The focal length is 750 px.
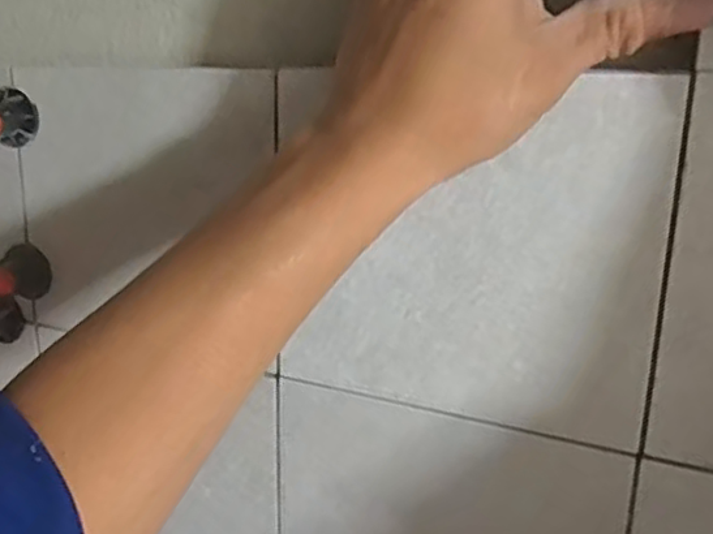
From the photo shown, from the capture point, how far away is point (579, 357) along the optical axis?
328 mm

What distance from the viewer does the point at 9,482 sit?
0.675 feet

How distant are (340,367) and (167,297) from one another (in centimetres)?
13.7

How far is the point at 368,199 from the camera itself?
0.835 ft

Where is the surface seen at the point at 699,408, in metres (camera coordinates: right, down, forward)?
(0.120, 0.050, 0.325)

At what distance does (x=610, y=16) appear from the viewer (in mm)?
269

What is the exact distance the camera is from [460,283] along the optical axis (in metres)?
0.328

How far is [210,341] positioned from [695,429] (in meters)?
0.194

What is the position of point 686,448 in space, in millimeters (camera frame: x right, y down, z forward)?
(117, 66, 332)

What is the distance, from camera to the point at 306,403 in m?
0.370

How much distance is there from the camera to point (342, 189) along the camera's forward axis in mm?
252

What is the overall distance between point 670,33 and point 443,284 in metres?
0.121

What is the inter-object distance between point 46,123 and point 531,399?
0.856 ft

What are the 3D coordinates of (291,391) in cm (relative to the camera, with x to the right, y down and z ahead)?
(-3.4, 5.9, 37.1)

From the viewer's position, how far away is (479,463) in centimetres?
35.8

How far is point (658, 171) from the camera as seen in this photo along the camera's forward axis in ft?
0.975

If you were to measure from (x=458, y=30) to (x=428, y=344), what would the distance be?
0.146m
